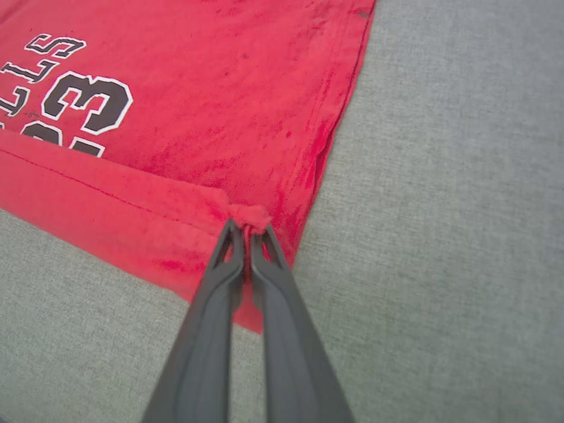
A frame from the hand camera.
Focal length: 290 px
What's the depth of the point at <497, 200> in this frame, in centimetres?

16.0 centimetres

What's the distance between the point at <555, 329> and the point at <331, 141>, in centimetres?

14.0 centimetres

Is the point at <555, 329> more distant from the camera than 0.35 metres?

no

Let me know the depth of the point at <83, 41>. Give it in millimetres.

226 millimetres

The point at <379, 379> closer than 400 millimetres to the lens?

yes

